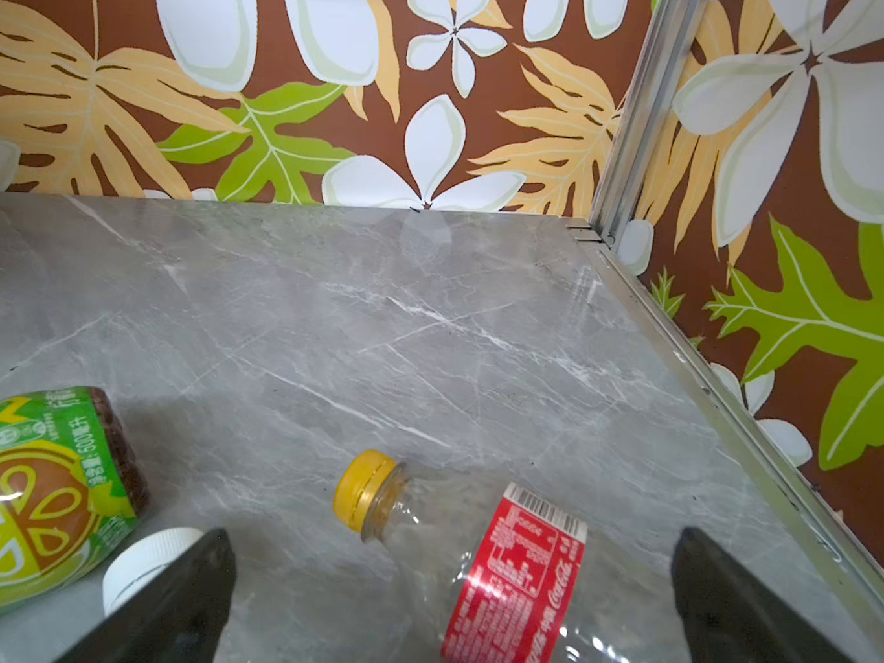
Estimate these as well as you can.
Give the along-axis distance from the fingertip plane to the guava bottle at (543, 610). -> 20 mm
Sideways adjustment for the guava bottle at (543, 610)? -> 29 mm to the right
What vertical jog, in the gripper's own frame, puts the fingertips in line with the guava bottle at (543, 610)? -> 52 mm down
